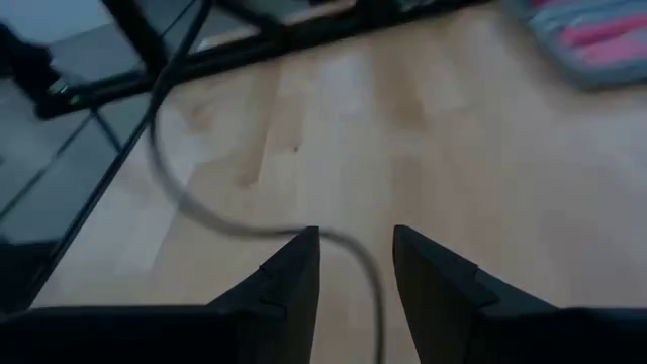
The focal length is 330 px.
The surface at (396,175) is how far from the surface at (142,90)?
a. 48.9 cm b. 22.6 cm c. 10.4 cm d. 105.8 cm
a
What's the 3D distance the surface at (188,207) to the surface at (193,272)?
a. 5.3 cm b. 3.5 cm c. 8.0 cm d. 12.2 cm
c
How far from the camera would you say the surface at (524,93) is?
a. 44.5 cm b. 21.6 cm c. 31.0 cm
c
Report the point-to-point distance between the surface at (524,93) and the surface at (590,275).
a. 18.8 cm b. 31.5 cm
a
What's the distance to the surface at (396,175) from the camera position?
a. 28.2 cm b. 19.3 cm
a
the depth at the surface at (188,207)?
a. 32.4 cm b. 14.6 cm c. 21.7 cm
a
